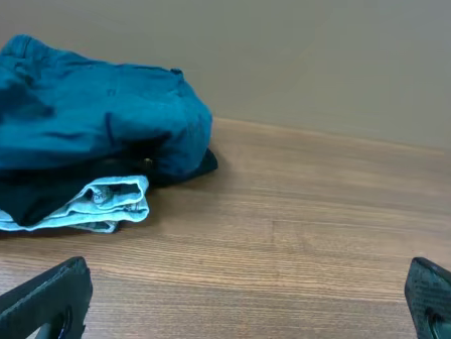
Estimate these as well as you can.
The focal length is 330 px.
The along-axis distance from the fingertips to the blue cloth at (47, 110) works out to 23 centimeters.
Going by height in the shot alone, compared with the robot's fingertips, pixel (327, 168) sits higher.
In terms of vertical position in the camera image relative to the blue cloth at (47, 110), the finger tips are further down.
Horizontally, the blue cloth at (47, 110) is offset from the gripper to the left.
